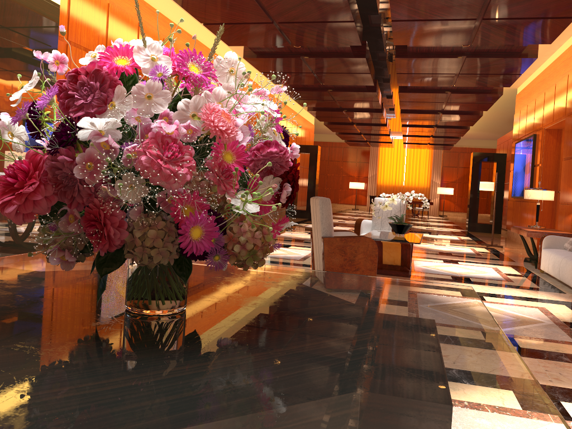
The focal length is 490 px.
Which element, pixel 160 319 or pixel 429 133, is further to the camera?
pixel 429 133

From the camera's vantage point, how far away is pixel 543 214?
10621 millimetres

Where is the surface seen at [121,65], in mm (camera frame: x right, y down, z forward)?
(-314, -247, 946)

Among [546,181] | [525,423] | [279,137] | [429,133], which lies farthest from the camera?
[429,133]

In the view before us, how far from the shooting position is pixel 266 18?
6618 mm

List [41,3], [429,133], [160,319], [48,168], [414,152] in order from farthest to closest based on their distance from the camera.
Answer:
[414,152] → [429,133] → [41,3] → [160,319] → [48,168]

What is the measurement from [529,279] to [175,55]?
6.87m

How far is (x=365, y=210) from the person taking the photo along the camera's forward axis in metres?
27.6

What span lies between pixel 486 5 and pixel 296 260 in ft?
13.3

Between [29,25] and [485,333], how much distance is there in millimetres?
5811

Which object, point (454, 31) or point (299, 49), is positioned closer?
point (454, 31)

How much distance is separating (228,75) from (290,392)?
62cm

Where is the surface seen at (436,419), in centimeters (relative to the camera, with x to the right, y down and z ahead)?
(21, 31, 68)

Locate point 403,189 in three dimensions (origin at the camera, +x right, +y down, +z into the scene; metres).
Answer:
(6.49, -0.31, 27.33)

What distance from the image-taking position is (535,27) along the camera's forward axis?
20.8 ft

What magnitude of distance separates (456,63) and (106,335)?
8.38 m

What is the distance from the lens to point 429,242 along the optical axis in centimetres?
1120

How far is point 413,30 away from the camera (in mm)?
6736

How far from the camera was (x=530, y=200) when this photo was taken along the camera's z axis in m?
11.3

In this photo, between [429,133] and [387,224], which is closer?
[387,224]

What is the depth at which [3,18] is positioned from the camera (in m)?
5.08

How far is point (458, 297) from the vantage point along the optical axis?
60.1 inches

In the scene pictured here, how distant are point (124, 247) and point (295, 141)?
17.6 m
